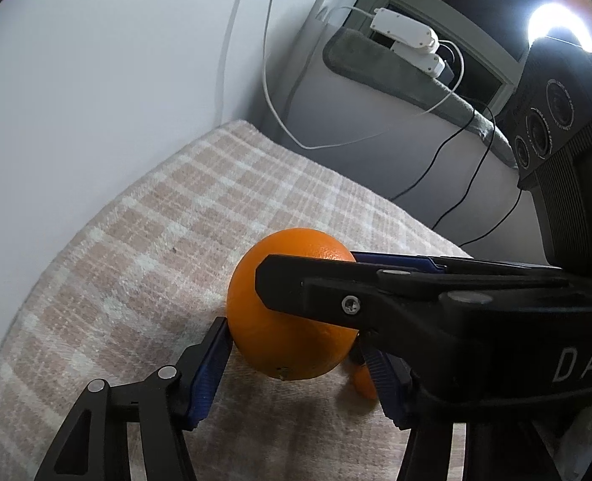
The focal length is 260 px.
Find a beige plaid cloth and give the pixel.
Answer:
(142,235)

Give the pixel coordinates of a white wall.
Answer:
[91,79]

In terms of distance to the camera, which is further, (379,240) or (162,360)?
(379,240)

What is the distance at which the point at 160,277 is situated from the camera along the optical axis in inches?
5.64

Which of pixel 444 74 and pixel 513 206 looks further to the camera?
pixel 513 206

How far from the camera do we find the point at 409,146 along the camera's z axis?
1.346 feet

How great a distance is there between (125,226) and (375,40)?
0.484 metres

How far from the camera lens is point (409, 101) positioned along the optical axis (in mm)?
357

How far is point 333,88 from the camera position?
0.391m

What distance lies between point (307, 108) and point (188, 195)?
323 millimetres

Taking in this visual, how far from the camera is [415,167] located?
430 millimetres

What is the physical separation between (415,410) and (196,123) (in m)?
0.288

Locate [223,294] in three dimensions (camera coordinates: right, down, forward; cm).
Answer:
(-4.5, 3.3, 15.5)

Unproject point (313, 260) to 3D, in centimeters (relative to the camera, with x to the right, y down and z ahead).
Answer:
(0.5, 0.6, 7.5)

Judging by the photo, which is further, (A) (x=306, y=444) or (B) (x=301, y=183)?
(B) (x=301, y=183)

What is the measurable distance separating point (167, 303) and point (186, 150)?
166mm

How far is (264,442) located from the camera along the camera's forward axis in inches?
4.03

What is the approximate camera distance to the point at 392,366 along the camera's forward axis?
77 mm

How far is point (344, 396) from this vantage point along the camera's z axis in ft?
0.448

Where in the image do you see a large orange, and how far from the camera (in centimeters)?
(285, 332), 8.6 centimeters

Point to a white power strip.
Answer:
(408, 32)
